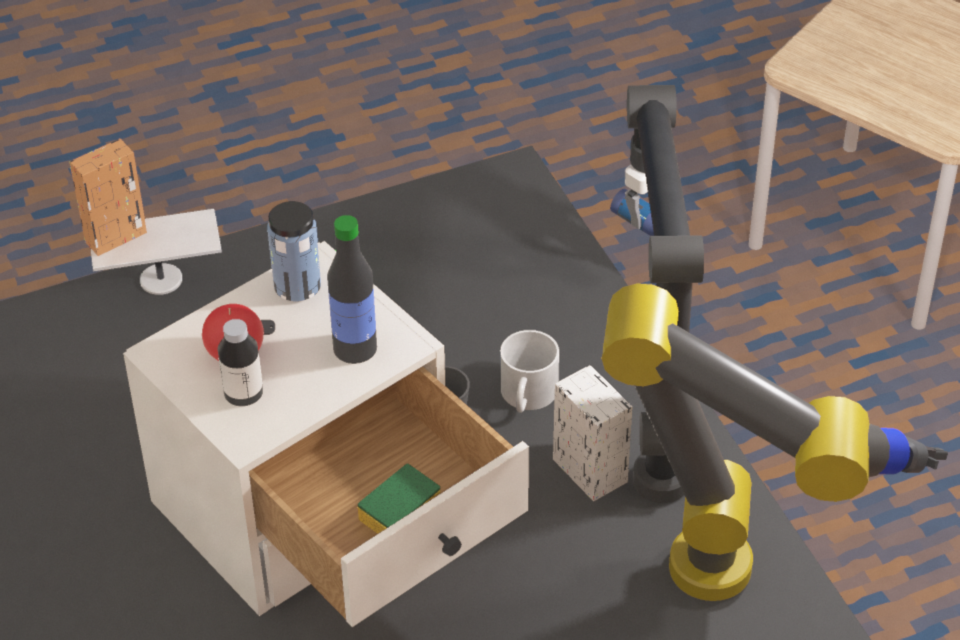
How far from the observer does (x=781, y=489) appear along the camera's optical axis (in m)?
3.894

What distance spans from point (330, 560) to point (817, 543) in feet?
4.545

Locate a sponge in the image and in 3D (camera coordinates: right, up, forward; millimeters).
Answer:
(396, 498), at (-112, -239, 2828)

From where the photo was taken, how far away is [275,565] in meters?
2.877

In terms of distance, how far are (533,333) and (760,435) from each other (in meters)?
0.660

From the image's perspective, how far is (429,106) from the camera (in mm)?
4669

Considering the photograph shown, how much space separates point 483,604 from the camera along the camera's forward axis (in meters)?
2.953

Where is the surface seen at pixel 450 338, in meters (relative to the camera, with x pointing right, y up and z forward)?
(-0.046, -0.029, 3.314)

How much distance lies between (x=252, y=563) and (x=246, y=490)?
149 mm

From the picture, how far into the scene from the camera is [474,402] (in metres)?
3.219

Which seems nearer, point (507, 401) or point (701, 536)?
point (701, 536)

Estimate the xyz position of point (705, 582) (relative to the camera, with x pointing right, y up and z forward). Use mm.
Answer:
(313, -364, 2933)

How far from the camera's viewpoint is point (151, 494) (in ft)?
10.080

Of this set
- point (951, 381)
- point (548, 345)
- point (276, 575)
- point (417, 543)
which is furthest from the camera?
point (951, 381)

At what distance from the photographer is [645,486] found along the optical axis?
306.0cm

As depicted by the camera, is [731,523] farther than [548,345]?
No

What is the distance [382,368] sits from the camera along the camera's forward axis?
2.841m

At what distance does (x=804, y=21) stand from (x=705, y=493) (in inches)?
90.02
